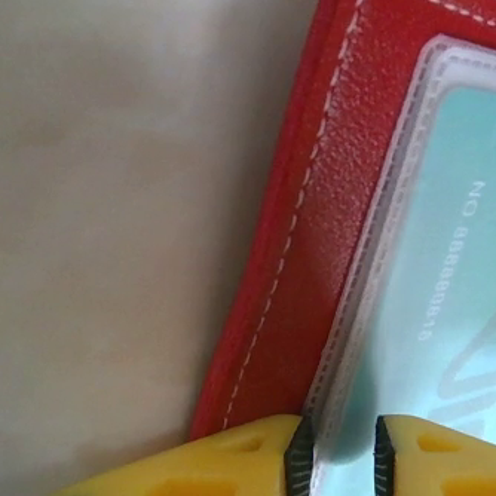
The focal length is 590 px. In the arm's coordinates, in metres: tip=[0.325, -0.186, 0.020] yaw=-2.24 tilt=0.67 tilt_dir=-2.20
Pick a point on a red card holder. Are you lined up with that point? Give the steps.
Red card holder: at (331, 150)
Going straight down, the gripper lands at: (339, 440)
Gap right in the image ≈ -0.004 m
Gap up in the image ≈ 0.050 m
Image right, in the arm's axes = (cos(yaw), sin(yaw)) = (cos(-2.24), sin(-2.24)) = (-0.620, -0.784)
Image up, in the arm's axes = (-sin(yaw), cos(yaw)) = (0.784, -0.620)
Move = gap right * image right + gap up * image up = -0.004 * (-0.620, -0.784) + 0.050 * (0.784, -0.620) = (0.042, -0.028) m
Goal = tip + move = (0.325, -0.186) + (0.042, -0.028) = (0.367, -0.214) m
Distance to move = sqrt(0.042^2 + (-0.028)^2) = 0.050 m
Lined up (within 0.02 m)? 0.050 >= 0.02, so no
